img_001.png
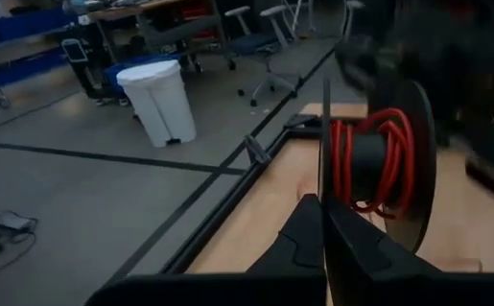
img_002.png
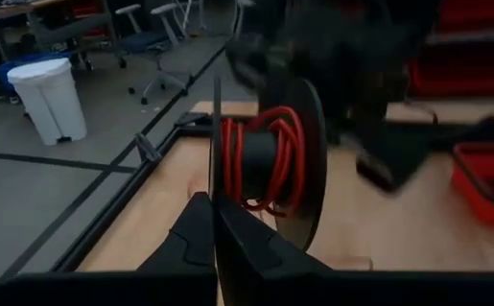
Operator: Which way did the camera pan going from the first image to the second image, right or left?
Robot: Right
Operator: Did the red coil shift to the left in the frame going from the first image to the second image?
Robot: Yes
